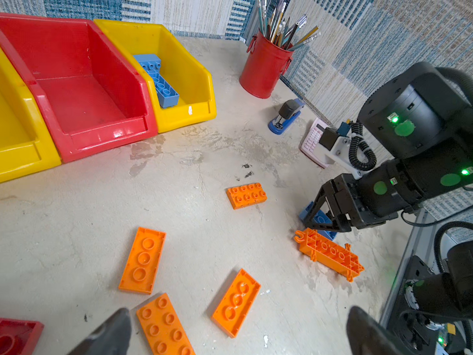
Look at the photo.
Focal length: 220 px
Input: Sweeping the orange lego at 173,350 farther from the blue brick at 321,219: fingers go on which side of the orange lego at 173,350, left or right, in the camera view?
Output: Right
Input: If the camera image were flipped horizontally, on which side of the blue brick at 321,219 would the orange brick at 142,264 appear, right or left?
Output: Right
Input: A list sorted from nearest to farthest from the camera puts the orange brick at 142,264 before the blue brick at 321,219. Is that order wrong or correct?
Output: Correct
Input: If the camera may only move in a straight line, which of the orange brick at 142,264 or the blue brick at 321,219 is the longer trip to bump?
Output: The blue brick
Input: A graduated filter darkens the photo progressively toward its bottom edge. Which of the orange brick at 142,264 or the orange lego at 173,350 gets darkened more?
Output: The orange lego
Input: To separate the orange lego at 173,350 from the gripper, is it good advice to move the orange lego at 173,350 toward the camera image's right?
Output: No
